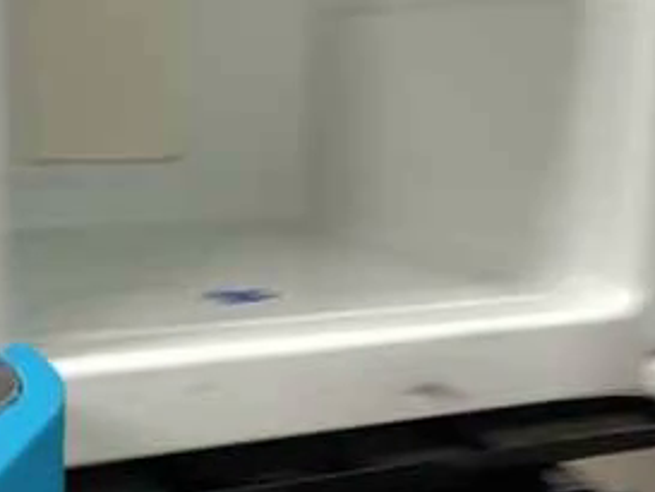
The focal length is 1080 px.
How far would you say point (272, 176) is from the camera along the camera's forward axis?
64.0 centimetres

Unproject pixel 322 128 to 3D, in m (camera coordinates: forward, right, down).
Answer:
(0.628, -0.003, -0.067)

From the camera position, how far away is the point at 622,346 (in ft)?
1.36

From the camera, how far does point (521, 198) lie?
479mm

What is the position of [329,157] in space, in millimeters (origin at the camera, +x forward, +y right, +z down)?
(621, 1, -50)

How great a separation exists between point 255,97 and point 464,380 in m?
0.28

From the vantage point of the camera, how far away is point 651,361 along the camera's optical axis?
417 mm

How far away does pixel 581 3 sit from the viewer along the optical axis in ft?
1.46

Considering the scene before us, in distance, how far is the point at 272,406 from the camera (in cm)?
36.5

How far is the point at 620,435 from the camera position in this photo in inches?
16.26

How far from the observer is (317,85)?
0.63m

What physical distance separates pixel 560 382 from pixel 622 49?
0.13 meters

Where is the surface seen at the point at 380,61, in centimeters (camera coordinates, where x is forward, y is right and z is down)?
(57.2, 2.7, -9.5)

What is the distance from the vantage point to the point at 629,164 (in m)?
0.43

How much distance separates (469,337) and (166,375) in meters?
0.11
